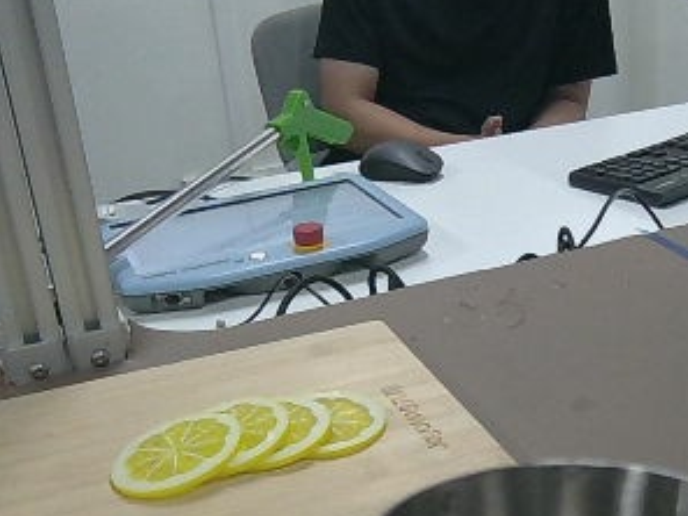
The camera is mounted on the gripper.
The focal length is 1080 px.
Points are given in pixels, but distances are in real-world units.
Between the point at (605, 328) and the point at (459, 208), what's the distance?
They're about 586 mm apart.
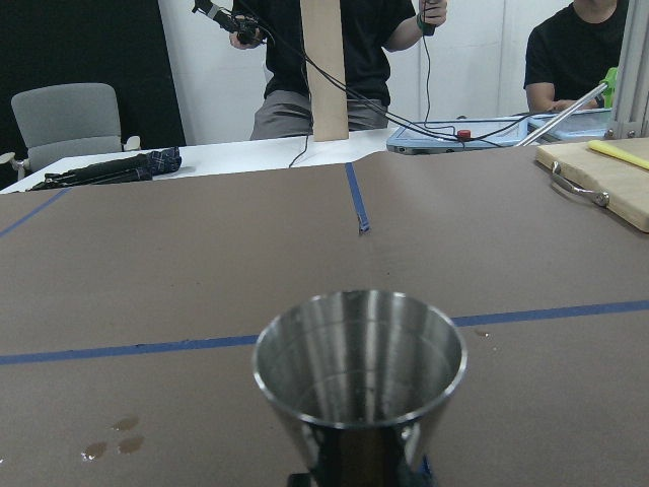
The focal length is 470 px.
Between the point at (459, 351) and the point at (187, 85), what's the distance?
They're about 2491 mm apart.
